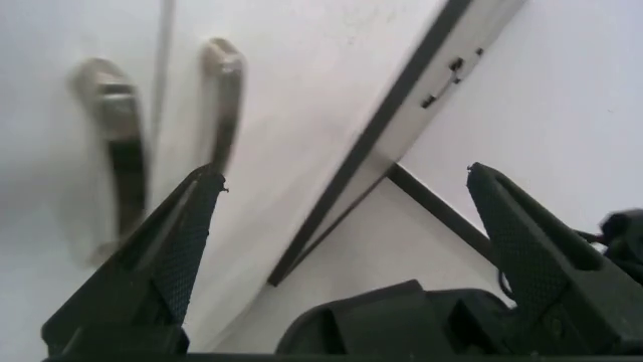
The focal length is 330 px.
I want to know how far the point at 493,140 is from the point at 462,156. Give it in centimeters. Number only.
9.6

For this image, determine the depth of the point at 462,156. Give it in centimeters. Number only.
96.9

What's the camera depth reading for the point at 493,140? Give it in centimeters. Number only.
90.9

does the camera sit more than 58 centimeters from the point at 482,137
yes

